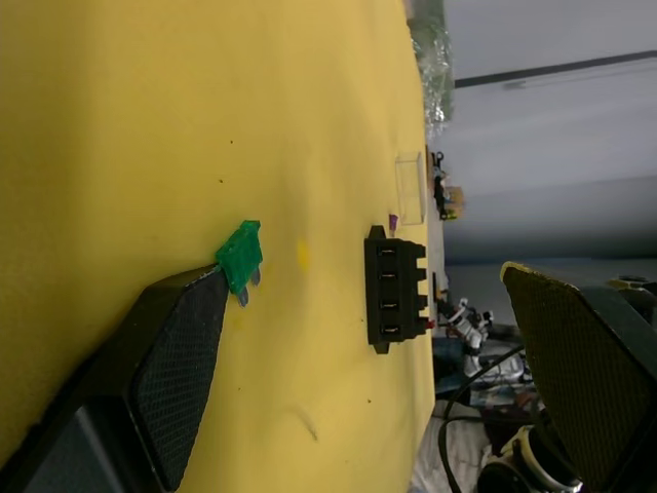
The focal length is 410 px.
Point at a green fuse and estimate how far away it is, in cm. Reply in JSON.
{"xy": [238, 257], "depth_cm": 10.4}
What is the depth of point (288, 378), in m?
0.134
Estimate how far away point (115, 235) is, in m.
0.073
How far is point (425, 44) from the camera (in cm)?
65.9
